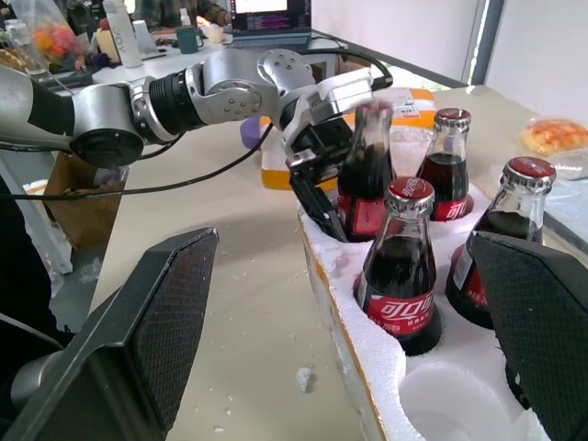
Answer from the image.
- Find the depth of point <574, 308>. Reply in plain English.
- Point <574, 308> is at a depth of 64 millimeters.
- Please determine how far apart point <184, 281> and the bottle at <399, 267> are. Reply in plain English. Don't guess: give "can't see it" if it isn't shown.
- The real-world distance between point <184, 281> and the bottle at <399, 267> is approximately 175 millimeters.
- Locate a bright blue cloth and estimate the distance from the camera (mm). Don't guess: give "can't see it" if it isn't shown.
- can't see it
